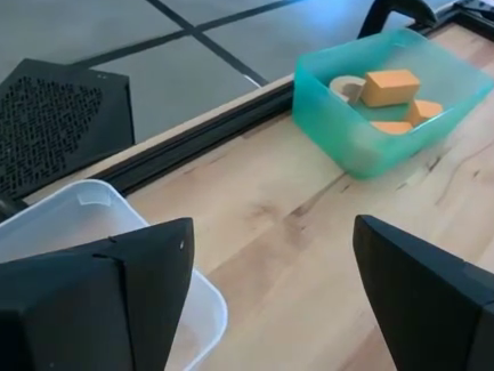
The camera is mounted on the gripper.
distance the orange block seen at x=393, y=85 and the teal bin seen at x=365, y=150
No need to be exact.
14 centimeters
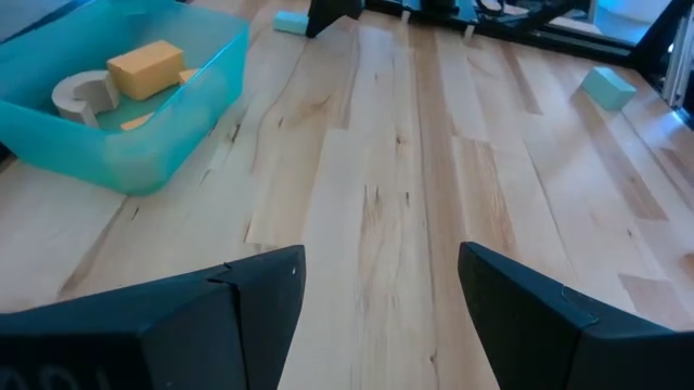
distance the tan block seen at x=145, y=69 and the teal block seen at x=611, y=91
No need to be exact.
57 centimeters
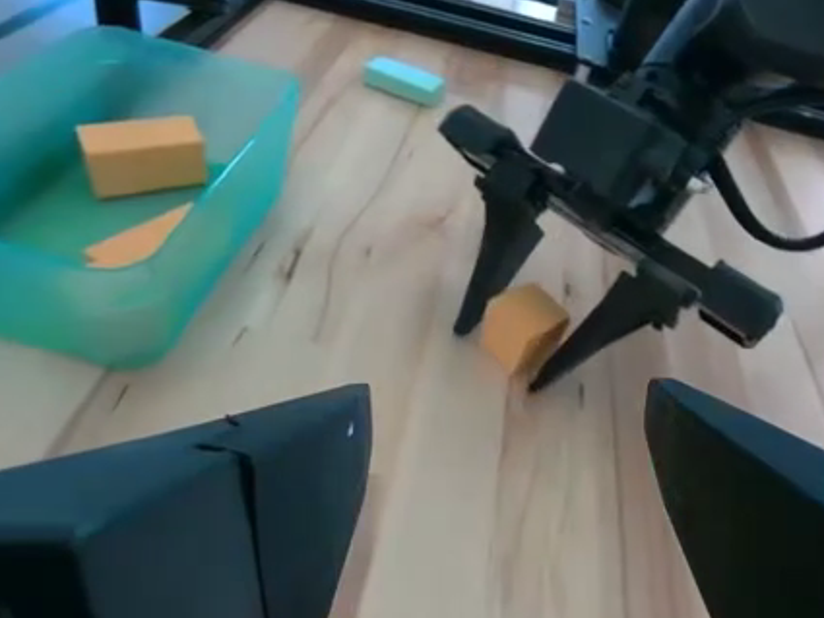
distance the tan block seen at x=142, y=152 and the small orange block seen at x=526, y=322
No need to be exact.
22 centimeters
